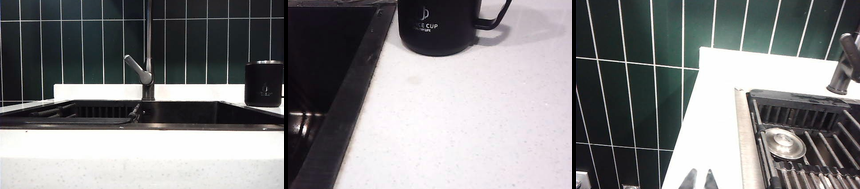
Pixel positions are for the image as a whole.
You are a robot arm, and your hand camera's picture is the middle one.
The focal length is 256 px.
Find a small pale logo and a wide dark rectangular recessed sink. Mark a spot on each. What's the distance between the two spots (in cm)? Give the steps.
Small pale logo: at (425, 26), depth ≈ 24.4 cm
Wide dark rectangular recessed sink: at (336, 136), depth ≈ 18.6 cm
Offset in the image plane ≈ 12.3 cm
Depth offset = 24.4 − 18.6 = 5.8 cm
Straight-line distance = √(offset in the image plane² + depth offset²) = √(12.3² + 5.8²) = 13.6 cm
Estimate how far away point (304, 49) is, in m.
0.41
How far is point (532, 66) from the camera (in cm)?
24.5
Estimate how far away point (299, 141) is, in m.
0.46
